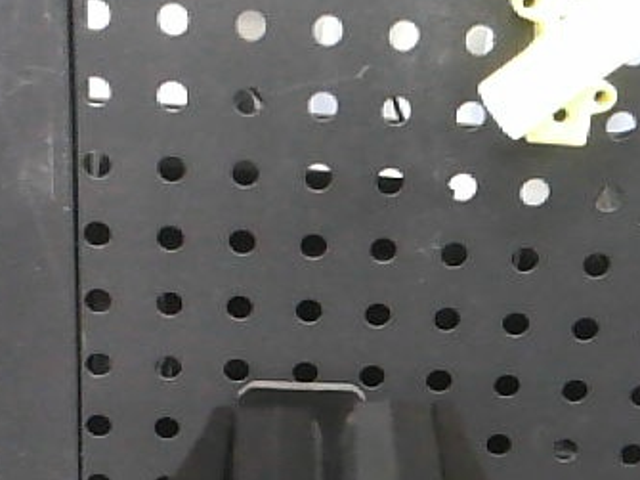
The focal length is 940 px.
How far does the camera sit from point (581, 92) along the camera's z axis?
0.19m

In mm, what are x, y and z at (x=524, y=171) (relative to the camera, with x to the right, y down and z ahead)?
(43, -14, 196)

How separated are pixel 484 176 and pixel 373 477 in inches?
4.44

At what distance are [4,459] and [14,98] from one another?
0.277ft

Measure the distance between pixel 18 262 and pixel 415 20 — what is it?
3.90 inches

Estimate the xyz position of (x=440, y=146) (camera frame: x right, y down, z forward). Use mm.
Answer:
(25, -20, 195)

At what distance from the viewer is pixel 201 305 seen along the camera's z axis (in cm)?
20.7

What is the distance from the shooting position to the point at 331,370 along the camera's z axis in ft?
0.70

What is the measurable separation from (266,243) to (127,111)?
0.04 meters

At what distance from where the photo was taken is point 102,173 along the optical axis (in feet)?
0.66

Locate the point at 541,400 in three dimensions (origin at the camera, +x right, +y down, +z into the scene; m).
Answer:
(0.050, 0.036, 0.213)

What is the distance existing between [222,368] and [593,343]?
8.2 centimetres

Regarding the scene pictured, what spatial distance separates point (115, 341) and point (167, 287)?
0.059ft

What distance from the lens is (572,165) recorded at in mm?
195

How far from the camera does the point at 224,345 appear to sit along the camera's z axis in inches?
8.30

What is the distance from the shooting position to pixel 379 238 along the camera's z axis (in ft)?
0.66

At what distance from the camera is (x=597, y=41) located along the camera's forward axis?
0.575 feet

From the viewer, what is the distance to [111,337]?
21.1 centimetres
